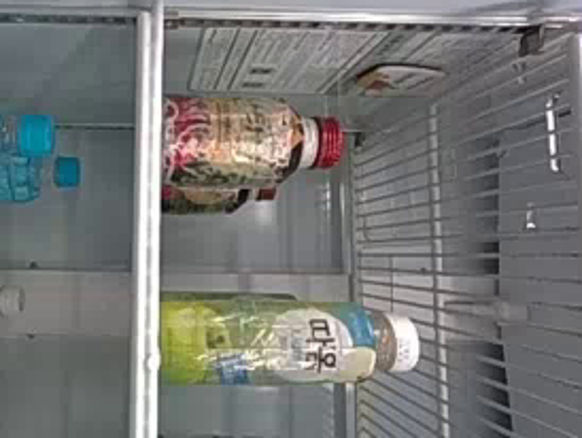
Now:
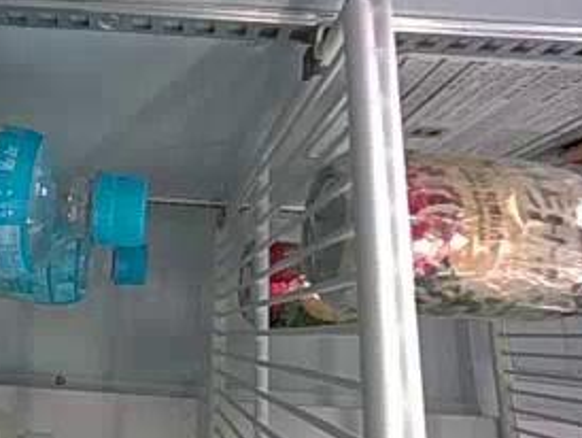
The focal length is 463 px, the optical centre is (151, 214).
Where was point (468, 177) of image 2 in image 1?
[218, 108]
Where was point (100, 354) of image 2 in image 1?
[62, 244]
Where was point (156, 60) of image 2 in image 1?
[58, 36]
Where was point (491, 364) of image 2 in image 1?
[350, 239]
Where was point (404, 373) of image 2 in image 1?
[149, 203]
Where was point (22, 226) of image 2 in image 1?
out of view
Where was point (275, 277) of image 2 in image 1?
hidden
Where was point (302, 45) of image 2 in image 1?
hidden
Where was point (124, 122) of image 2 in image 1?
[52, 72]
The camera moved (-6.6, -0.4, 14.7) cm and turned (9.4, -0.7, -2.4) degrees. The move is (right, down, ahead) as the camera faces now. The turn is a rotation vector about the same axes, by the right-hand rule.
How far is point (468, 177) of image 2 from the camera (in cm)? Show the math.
In image 1: (218, 108)
Lens distortion: small
Corrected for the turn = (218, 108) rotated by (-9.4, 0.7, 2.4) degrees = (225, 189)
Shift in x = 225 - 468 = -243 px
Pixels from centre = 225 - 151 = 74 px
Depth = (focal length * move right - pixels from centre * move ahead) / shift = (463 * (-6.6) - 74 * 14.7) / (-243) = (-3055.8 - 1087.8) / (-243) = -4143.6 / (-243) = 17.1 cm
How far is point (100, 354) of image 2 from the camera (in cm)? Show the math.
In image 1: (62, 244)
Lens distortion: small
Corrected for the turn = (62, 244) rotated by (-9.4, 0.7, 2.4) degrees = (63, 318)
Shift in x = 63 - 100 = -37 px
Pixels from centre = 63 - 151 = -88 px
Depth = (focal length * move right - pixels from centre * move ahead) / shift = (463 * (-6.6) - (-88) * 14.7) / (-37) = (-3055.8 - (-1293.6)) / (-37) = -1762.2 / (-37) = 47.6 cm
